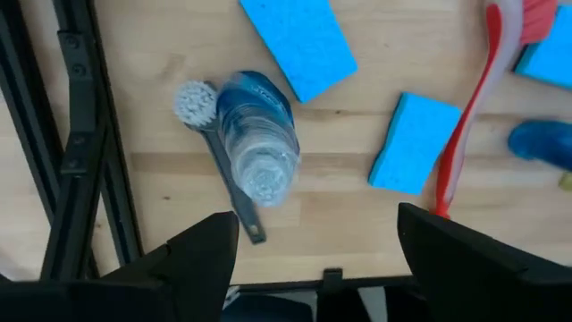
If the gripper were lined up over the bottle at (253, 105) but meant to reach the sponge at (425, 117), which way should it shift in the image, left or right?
Right.
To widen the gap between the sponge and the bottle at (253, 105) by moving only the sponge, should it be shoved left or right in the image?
Right.
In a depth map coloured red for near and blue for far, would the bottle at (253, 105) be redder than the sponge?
Yes.
